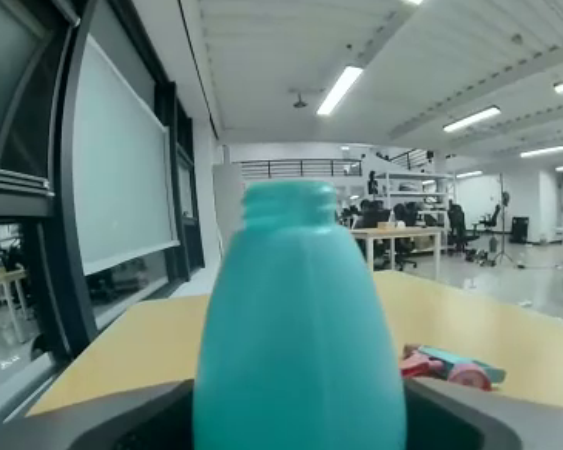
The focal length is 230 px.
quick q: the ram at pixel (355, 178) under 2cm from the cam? ram not found
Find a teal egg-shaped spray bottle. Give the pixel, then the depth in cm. (301, 398), 5.7cm
